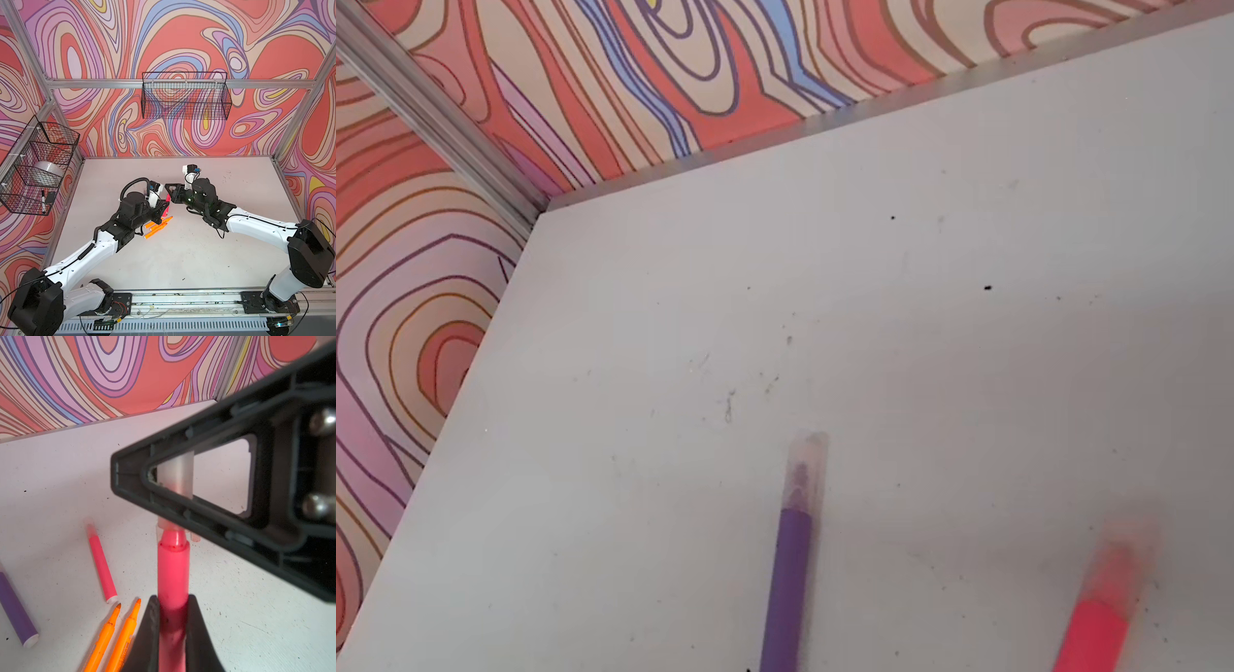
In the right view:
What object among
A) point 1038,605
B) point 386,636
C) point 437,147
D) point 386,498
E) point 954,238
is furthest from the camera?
point 437,147

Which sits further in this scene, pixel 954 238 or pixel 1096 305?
pixel 954 238

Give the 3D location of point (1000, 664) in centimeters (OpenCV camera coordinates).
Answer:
(7.5, 11.8, 30.2)

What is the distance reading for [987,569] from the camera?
323 millimetres

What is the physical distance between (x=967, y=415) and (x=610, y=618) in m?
0.21

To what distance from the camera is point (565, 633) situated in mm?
391

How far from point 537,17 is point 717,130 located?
17.3 cm

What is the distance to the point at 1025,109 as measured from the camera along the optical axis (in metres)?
0.45

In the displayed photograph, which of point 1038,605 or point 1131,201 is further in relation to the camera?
point 1131,201

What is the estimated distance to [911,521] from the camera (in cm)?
34.6

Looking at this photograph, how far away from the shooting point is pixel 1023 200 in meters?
0.42

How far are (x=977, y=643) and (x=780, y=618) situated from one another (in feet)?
0.26

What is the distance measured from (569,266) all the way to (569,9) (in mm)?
199

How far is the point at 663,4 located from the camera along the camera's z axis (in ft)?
1.70

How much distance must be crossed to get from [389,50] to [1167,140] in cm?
58.3

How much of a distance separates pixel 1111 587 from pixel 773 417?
0.561 feet

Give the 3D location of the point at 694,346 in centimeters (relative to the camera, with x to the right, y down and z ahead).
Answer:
(-6.4, 0.7, 47.5)

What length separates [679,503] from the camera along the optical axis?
40.8 cm

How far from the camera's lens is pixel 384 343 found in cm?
58.4

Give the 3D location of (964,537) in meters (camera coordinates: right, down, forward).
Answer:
(0.069, 0.081, 0.334)

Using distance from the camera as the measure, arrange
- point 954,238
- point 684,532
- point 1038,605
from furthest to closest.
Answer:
point 954,238, point 684,532, point 1038,605

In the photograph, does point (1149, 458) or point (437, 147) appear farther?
point (437, 147)

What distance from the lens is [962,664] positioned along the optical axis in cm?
30.6
